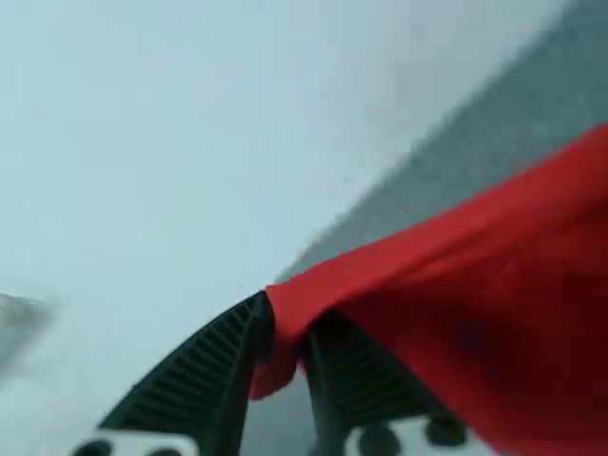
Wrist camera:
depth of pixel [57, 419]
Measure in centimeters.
56.9 centimeters
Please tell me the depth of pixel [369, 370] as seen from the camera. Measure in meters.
0.100 meters
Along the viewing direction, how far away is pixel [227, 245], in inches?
20.8 inches
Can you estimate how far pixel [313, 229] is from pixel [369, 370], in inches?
17.0 inches
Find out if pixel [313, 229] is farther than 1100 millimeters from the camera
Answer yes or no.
No
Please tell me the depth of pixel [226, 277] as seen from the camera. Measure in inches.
21.4 inches
